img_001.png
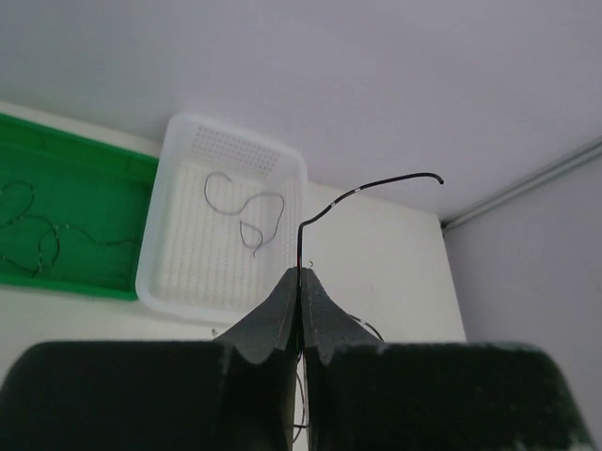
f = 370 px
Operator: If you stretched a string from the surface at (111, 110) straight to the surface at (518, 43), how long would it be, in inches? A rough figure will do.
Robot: 26 in
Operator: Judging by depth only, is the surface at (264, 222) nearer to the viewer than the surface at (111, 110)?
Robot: No
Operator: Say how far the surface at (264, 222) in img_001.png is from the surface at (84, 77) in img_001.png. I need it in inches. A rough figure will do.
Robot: 15 in
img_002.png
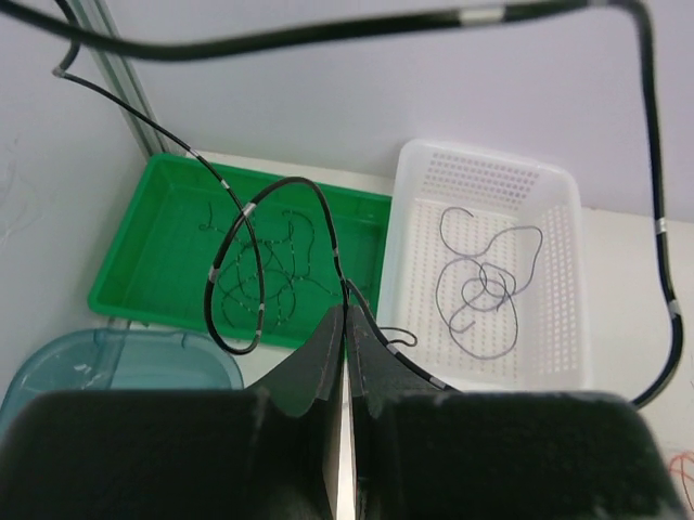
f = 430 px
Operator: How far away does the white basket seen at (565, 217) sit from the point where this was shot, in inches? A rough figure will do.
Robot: 24 in
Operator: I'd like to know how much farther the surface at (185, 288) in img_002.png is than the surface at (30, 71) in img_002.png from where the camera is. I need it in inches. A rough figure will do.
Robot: 7 in
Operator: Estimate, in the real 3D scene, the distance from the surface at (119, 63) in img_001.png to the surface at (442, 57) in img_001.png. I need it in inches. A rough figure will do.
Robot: 19 in
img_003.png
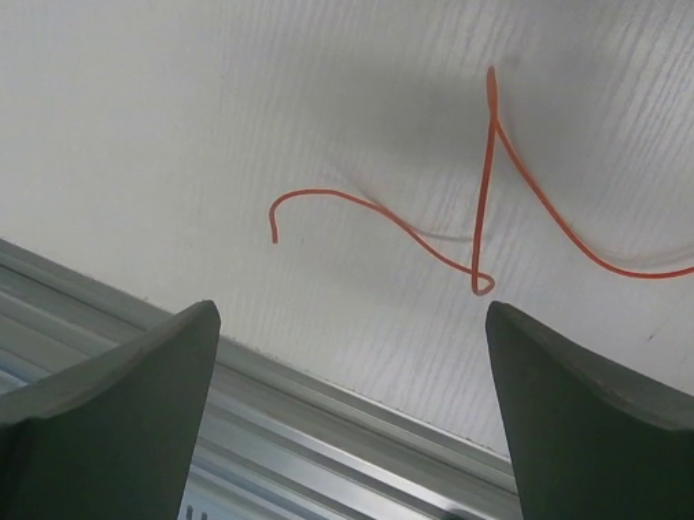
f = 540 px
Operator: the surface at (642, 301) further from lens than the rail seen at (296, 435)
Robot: No
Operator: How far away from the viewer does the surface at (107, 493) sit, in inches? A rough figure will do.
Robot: 3 in
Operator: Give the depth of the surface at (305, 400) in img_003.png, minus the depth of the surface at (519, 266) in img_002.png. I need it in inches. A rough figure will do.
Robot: -14 in
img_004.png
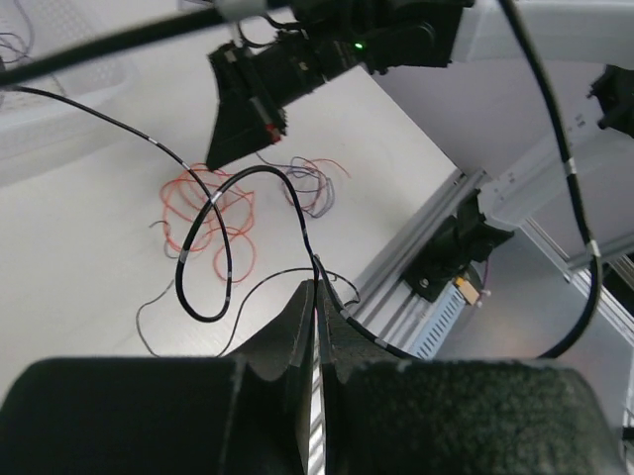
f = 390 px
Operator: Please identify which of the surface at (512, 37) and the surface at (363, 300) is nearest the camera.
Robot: The surface at (512, 37)
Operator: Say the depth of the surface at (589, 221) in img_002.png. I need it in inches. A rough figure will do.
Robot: 28 in
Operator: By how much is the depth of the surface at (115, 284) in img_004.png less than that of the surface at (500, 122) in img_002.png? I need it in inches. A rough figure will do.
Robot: 5 in
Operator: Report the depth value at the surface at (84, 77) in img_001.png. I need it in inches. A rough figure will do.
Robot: 23 in
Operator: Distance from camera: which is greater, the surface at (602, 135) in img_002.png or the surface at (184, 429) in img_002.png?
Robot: The surface at (602, 135) in img_002.png
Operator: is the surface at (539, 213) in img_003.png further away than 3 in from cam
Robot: Yes
